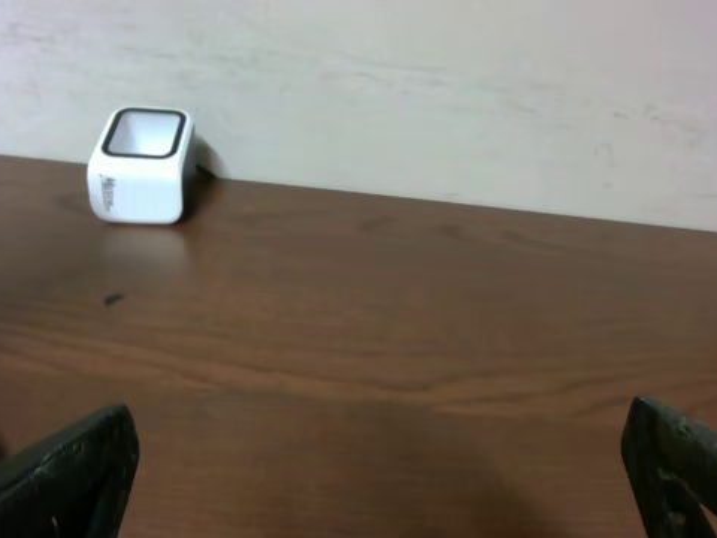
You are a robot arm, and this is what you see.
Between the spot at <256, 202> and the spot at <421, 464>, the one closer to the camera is the spot at <421, 464>.
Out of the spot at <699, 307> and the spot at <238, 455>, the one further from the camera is the spot at <699, 307>.
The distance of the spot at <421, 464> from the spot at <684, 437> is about 0.225 m.
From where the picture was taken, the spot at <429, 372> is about 0.346 m away.
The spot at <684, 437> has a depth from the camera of 0.074 m.
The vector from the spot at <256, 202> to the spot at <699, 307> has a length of 0.471 m.
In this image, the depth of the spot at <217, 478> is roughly 0.263 m.
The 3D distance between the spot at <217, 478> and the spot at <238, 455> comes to 0.018 m.
